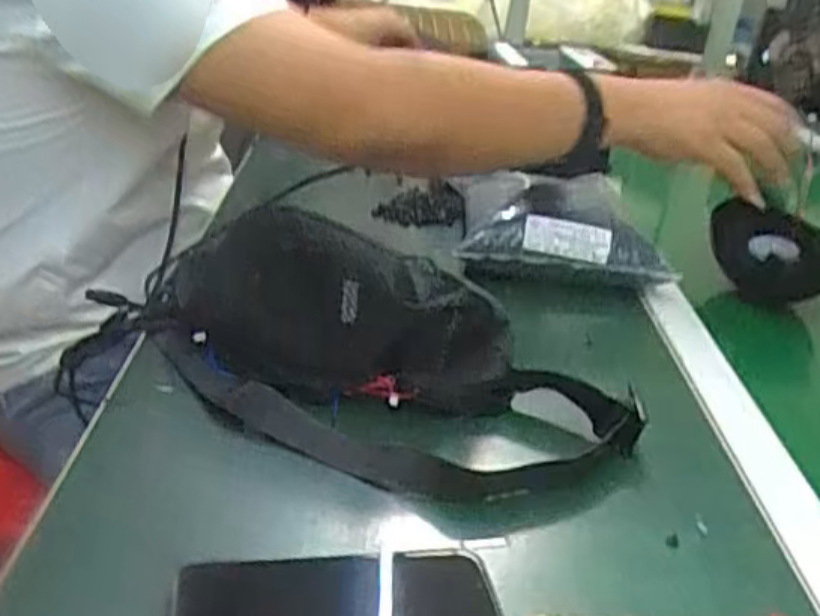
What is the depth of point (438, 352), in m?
0.515
